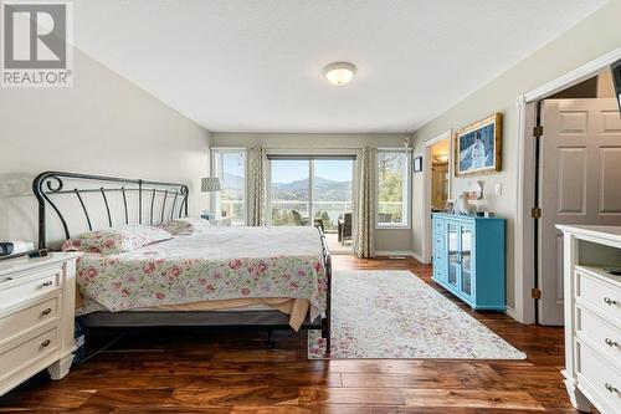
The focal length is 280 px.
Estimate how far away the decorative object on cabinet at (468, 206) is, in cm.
358.3
